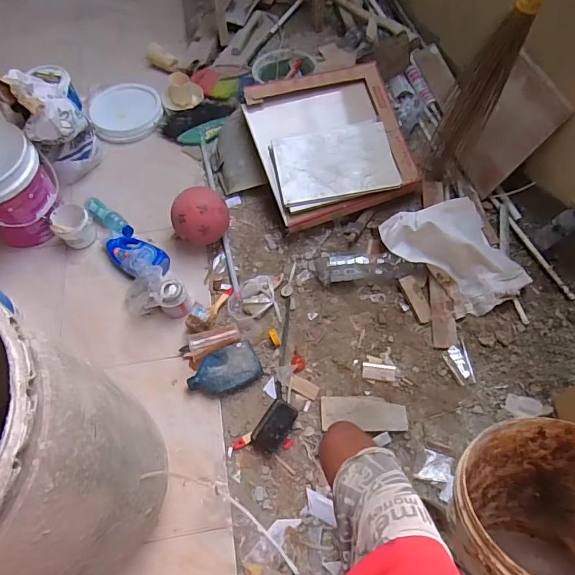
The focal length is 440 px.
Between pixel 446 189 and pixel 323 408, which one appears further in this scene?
pixel 446 189

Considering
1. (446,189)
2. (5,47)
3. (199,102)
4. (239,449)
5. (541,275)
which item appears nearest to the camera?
(239,449)

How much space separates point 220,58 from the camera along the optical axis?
177.8cm

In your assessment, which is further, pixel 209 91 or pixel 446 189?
pixel 209 91

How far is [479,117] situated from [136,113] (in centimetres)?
121.0

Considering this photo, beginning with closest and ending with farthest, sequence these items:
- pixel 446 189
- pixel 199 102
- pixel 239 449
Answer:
pixel 239 449 < pixel 446 189 < pixel 199 102

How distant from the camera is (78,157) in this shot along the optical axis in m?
1.522

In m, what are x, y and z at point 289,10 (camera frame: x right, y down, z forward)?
(0.009, -1.178, 1.894)

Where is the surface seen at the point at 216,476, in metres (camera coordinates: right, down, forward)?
(-0.191, 0.504, 1.186)

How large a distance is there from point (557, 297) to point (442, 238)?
0.391 metres

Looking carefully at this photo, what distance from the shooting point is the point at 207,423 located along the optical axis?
4.122ft

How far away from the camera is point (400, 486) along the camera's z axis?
59.9cm

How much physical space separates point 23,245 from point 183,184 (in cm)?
55.7

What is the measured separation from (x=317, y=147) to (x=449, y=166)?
0.459m

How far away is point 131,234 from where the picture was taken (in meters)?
1.499

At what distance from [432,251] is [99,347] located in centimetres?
103.8

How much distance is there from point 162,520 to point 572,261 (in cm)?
134.8

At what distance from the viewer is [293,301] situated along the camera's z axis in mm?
1390

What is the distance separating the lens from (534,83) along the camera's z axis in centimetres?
119.3

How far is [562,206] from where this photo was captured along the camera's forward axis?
137.0 centimetres

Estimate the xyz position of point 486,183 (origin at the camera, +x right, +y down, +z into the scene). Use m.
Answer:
(0.651, -0.340, 1.458)

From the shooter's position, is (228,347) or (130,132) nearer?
(228,347)

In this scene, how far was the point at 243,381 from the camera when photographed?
1274 mm
